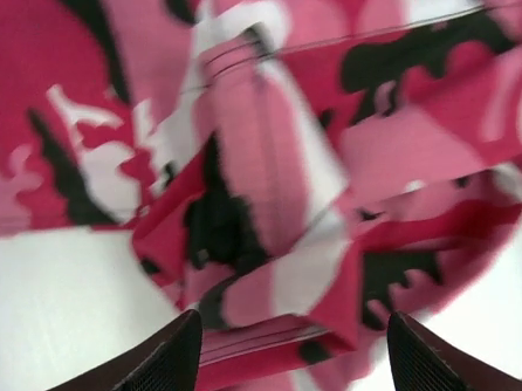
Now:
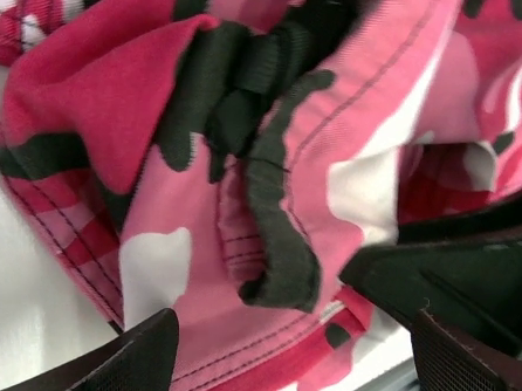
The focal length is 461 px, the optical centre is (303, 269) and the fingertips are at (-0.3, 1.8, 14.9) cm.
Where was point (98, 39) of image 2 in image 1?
[161, 213]
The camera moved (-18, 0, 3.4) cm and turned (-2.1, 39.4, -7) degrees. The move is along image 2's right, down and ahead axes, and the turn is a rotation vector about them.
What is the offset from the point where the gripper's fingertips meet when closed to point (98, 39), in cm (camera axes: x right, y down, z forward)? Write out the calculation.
In image 1: (161, 213)
Lens distortion: small
Without the rotation = (161, 213) rotated by (2.1, -39.4, 7) degrees = (-377, 89)
Shift in x = -377 - 98 = -475 px
Pixels from centre = -377 - 303 = -680 px
Depth = (focal length × move right - pixels from centre × move ahead) / shift = (461 × (-18) - (-680) × 3.4) / (-475) = (-8298 - (-2312)) / (-475) = -5986 / (-475) = 12.6 cm
Right of the camera = (x - centre x) × depth / focal length = (98 - 303) × 12.6 / 461 = -5.6 cm
Down from the camera = (y - centre y) × depth / focal length = (39 - 269) × 12.6 / 461 = -6.3 cm
From the fingertips = (right, down, depth) - fingertips = (-5.6, -6.3, 12.6) - (-0.3, 1.8, 14.9) = (-5.3, -8.1, -2.3) cm
Would the fingertips close on that exact spot? no
